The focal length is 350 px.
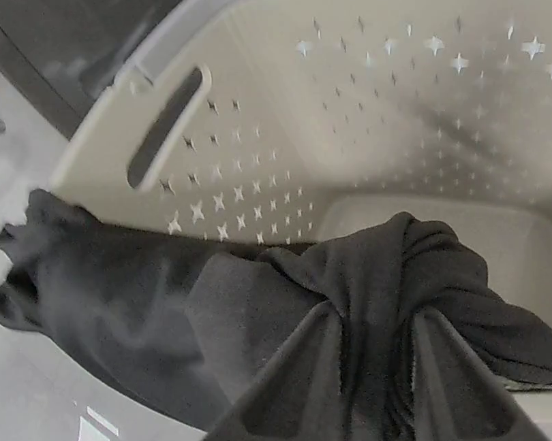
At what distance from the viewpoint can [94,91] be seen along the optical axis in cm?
42.6

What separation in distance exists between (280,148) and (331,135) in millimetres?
65

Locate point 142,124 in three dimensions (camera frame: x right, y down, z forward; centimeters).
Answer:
(-9.8, -6.5, 24.9)

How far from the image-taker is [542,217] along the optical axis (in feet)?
1.274

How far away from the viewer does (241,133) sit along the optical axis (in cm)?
33.9

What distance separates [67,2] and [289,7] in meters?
0.293

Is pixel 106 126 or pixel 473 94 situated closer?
pixel 106 126

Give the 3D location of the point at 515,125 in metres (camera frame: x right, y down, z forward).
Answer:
(0.228, -0.082, 0.279)

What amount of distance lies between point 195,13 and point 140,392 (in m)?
0.256

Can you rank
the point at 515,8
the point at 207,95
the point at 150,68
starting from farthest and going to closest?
1. the point at 207,95
2. the point at 150,68
3. the point at 515,8

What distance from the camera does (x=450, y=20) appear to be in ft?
0.692

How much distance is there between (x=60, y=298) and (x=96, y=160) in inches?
4.12

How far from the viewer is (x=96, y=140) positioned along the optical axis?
0.223m

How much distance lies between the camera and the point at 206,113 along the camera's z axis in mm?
298

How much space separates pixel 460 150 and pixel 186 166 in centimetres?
28.3

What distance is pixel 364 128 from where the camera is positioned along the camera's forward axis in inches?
14.95

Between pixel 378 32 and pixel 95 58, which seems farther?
pixel 95 58

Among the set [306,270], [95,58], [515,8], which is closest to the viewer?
[306,270]

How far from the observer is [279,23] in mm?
277

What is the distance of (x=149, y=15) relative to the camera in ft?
1.512

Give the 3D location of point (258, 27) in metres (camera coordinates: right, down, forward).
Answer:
(-0.021, -0.165, 0.281)

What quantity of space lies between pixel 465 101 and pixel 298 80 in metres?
0.166

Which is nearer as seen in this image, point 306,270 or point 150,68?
point 306,270
